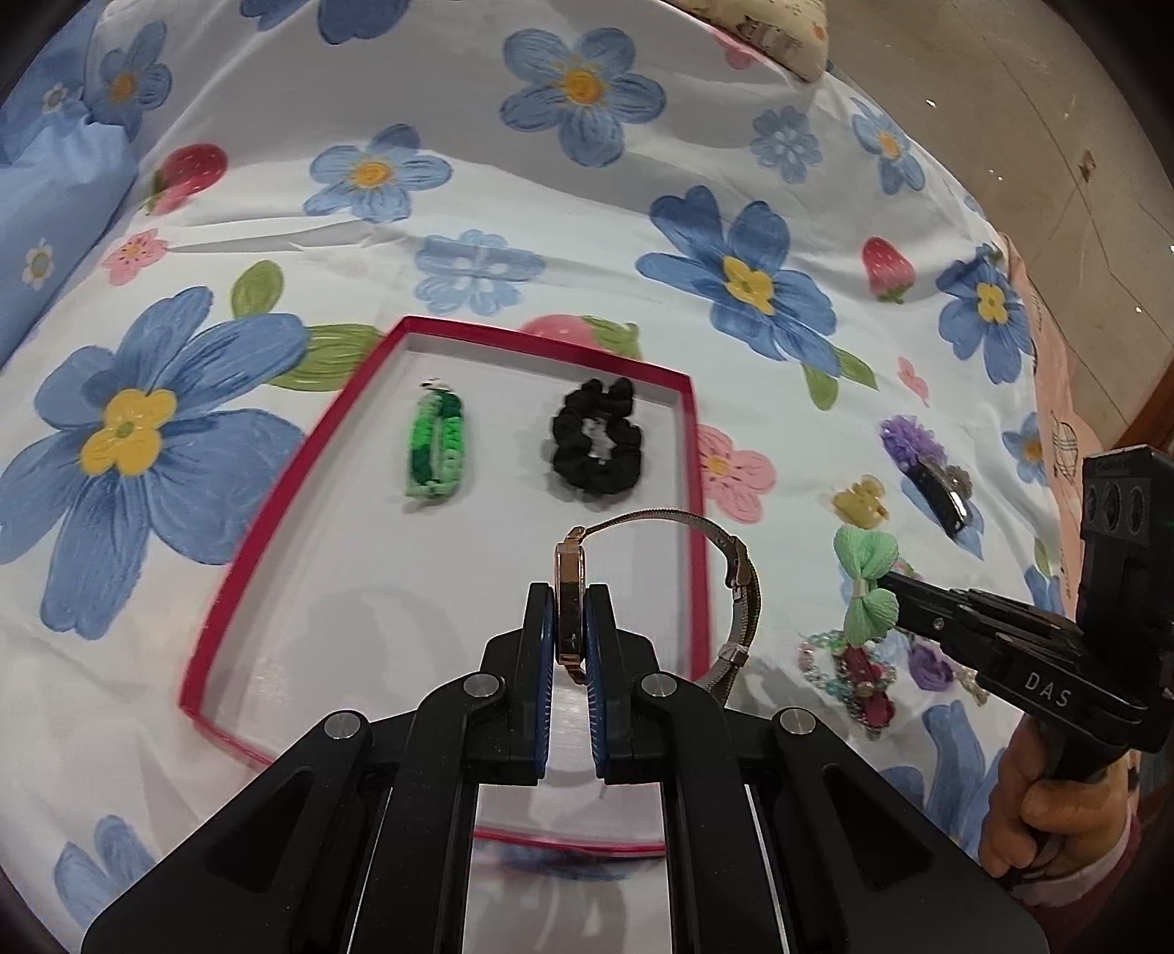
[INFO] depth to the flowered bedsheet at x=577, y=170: 39.3 cm
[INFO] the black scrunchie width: 5.3 cm
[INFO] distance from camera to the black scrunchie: 25.1 cm
